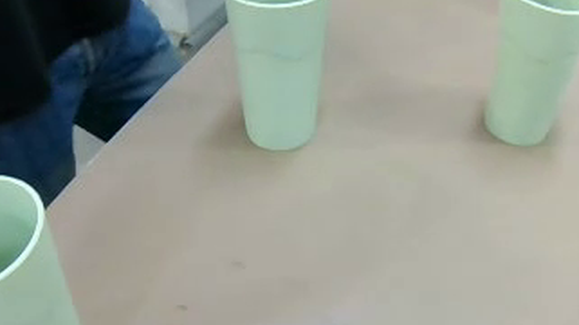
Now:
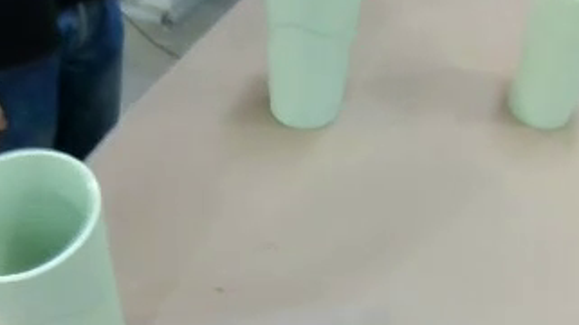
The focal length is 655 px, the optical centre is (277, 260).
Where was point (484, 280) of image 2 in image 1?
[447, 298]
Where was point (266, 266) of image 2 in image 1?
[230, 285]
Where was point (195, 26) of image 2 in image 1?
hidden
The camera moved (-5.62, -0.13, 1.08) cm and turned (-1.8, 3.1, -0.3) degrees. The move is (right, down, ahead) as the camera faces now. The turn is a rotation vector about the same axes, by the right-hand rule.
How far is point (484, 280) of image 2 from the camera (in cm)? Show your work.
In image 1: (447, 298)
Lens distortion: too large to triangulate
Estimated depth ≈ 49.4 cm
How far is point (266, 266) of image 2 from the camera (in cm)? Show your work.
In image 1: (230, 285)
Lens distortion: small
With the camera's turn undone = (230, 285) rotated by (1.8, -3.1, 0.3) degrees = (194, 264)
Shift in x = 194 − 266 = -72 px
Pixels from centre = 194 − 277 = -83 px
Depth = (focal length × move right − pixels from centre × move ahead) ÷ shift = (655 × (-5.62) − (-83) × 1.08) ÷ (-72) = (-3681.1 − (-89.64)) ÷ (-72) = -3591.46 ÷ (-72) = 49.9 cm
